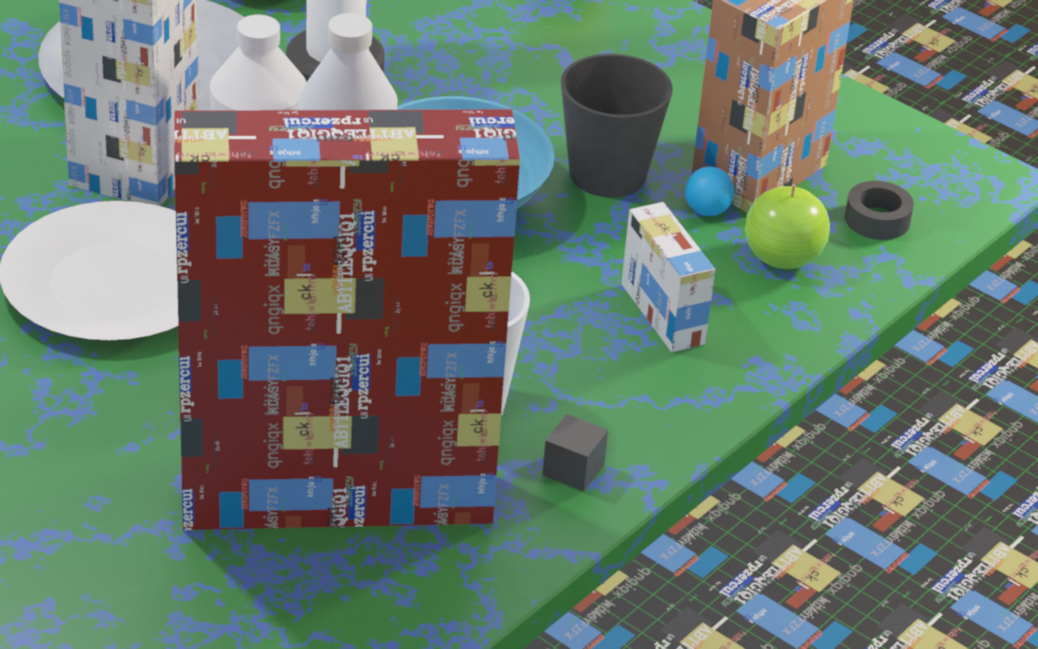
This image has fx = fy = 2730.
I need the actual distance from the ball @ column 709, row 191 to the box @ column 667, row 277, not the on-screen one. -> 0.15 metres
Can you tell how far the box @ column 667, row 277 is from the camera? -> 1.93 metres
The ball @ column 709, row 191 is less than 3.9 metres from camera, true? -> yes
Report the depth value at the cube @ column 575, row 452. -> 1.82 metres
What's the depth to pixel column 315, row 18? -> 2.13 metres
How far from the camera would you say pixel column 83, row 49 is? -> 1.98 metres
